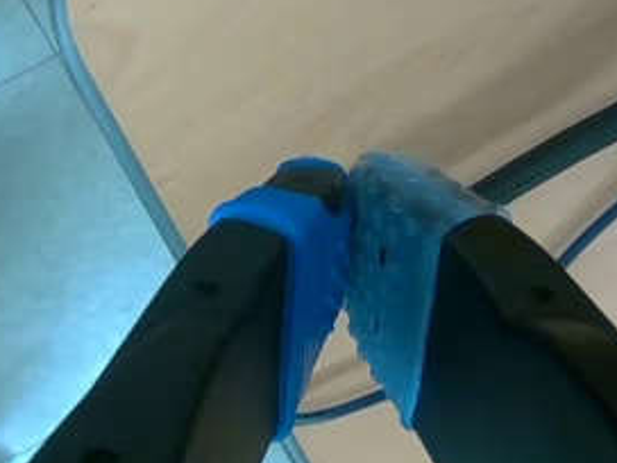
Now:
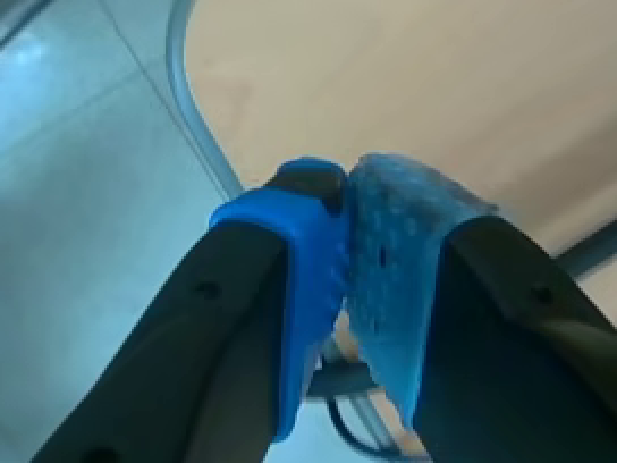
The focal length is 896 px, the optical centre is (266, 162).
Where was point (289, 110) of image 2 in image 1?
[173, 58]
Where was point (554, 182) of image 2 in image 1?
[435, 140]
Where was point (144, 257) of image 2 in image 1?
[52, 244]
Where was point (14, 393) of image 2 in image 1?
out of view
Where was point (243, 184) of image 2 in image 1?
[126, 134]
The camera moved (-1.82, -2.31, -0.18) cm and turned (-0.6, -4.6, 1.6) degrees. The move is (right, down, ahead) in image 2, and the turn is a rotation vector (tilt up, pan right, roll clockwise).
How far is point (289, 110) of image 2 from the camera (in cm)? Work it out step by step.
In image 1: (173, 58)
Lens distortion: small
With the camera's turn undone = (173, 58) rotated by (0.6, 4.6, -1.6) degrees = (242, 51)
Parallax in y = 51 - 110 = -59 px
Pixels from centre = 51 - 162 = -111 px
Depth = (focal length * move down - pixels from centre * move ahead) / parallax = (896 * (-2.31) - (-111) * (-0.18)) / (-59) = (-2069.76 - 19.98) / (-59) = -2089.74 / (-59) = 35.4 cm
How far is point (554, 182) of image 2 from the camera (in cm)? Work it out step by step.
In image 1: (435, 140)
Lens distortion: small
With the camera's turn undone = (435, 140) rotated by (0.6, 4.6, -1.6) degrees = (510, 124)
Parallax in y = 124 - 182 = -58 px
Pixels from centre = 124 - 162 = -38 px
Depth = (focal length * move down - pixels from centre * move ahead) / parallax = (896 * (-2.31) - (-38) * (-0.18)) / (-58) = (-2069.76 - 6.84) / (-58) = -2076.6 / (-58) = 35.8 cm
